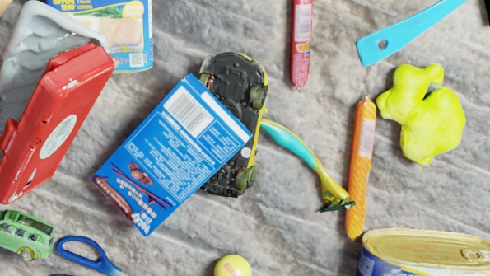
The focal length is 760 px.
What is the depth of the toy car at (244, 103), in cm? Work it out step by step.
Edge pixels: (232, 51), (237, 197)
True span across the line of sight ≈ 14.3 cm
Span in pixels = √((237 - 232)² + (197 - 51)²) = 146 px
Depth = focal length × true span / span in pixels = 760 × 14.3 / 146 = 74.4 cm
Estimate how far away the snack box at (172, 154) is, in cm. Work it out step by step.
Edge pixels: (117, 208), (222, 103)
True span across the line of sight ≈ 14.6 cm
Span in pixels = √((222 - 117)² + (208 - 103)²) = 148 px
Depth = focal length × true span / span in pixels = 760 × 14.6 / 148 = 75.0 cm
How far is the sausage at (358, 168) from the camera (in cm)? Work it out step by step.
Edge pixels: (367, 96), (351, 240)
True span across the line of sight ≈ 14.9 cm
Span in pixels = √((367 - 351)² + (240 - 96)²) = 145 px
Depth = focal length × true span / span in pixels = 760 × 14.9 / 145 = 78.1 cm
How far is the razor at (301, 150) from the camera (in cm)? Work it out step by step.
Edge pixels: (272, 120), (338, 210)
True span across the line of sight ≈ 11.3 cm
Span in pixels = √((338 - 272)² + (210 - 120)²) = 112 px
Depth = focal length × true span / span in pixels = 760 × 11.3 / 112 = 76.7 cm
